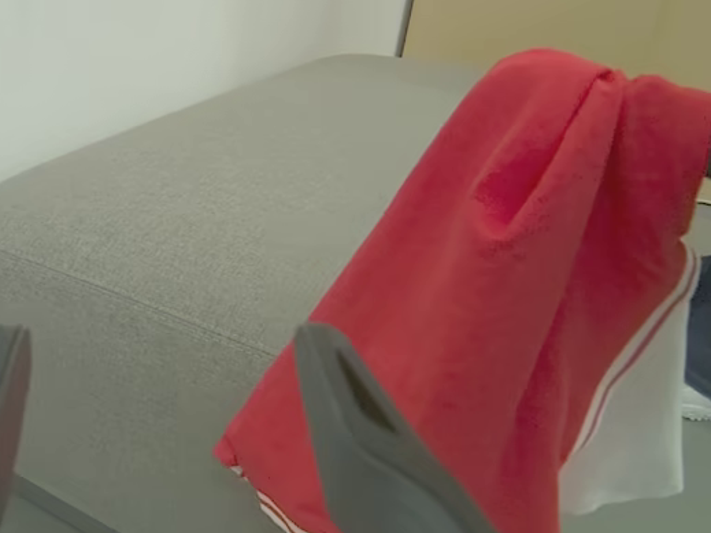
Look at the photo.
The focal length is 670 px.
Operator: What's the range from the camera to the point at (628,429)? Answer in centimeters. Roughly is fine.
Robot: 33
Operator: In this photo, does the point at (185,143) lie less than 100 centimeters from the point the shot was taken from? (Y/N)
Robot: Y
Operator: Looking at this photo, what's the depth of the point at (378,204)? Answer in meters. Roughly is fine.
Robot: 0.60
